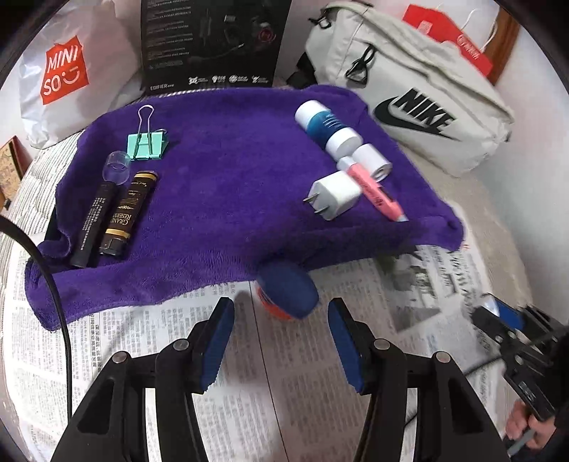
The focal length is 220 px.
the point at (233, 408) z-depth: 0.100 metres.
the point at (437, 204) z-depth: 0.160 metres.
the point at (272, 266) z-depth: 0.111 metres.
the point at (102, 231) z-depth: 0.124 metres.
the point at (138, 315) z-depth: 0.115 metres.
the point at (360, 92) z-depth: 0.229 metres.
